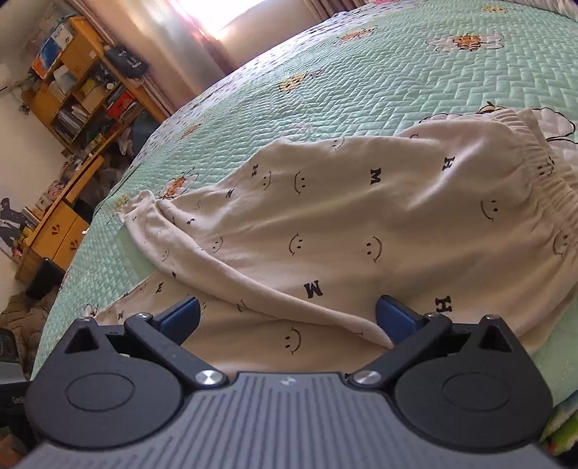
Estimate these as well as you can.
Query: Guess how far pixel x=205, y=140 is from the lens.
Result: I'd estimate 0.584 meters.
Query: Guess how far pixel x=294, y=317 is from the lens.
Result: I'd estimate 0.160 meters.
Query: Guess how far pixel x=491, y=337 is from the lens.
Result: I'd estimate 0.067 meters.
